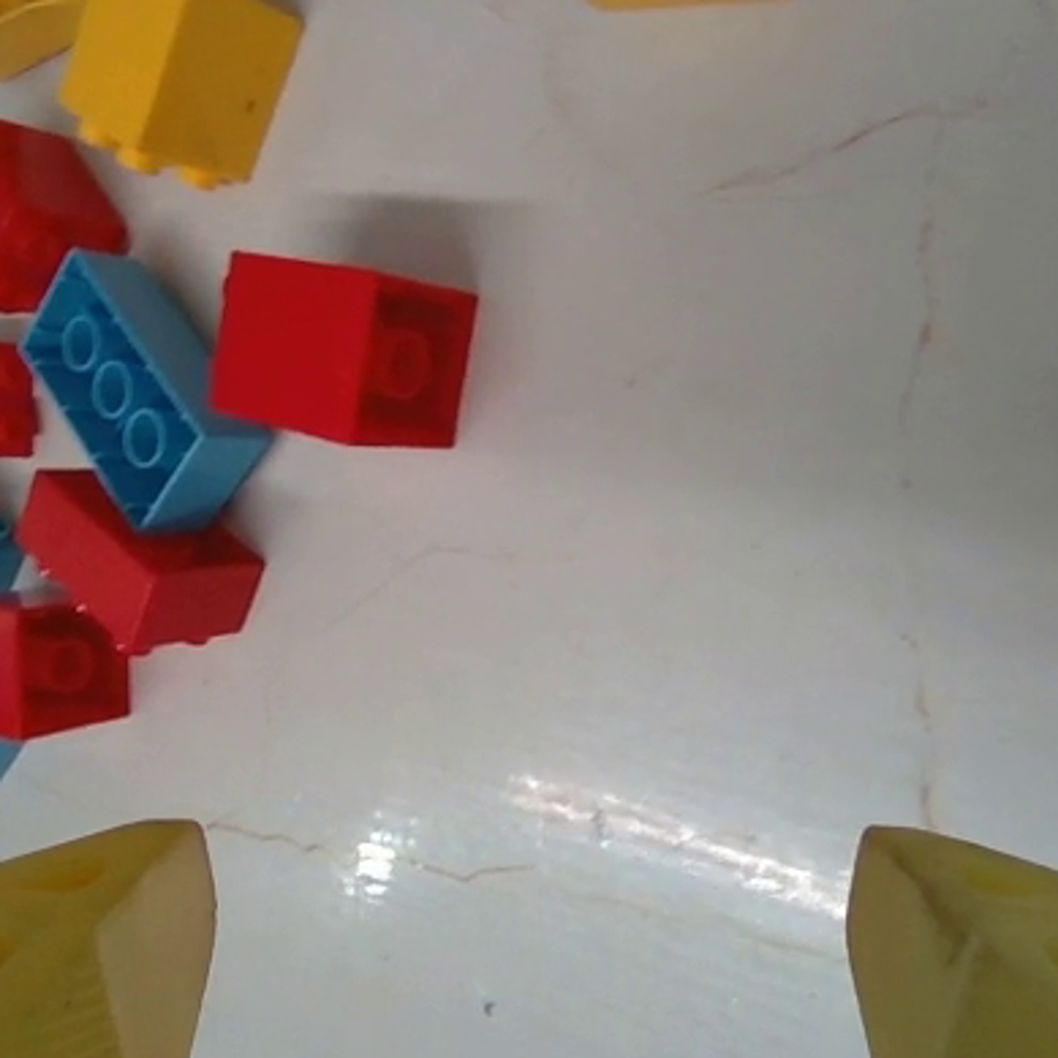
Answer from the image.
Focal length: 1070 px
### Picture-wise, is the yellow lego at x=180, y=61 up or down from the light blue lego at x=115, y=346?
Up.

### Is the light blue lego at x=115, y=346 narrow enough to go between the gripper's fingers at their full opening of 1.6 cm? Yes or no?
No.

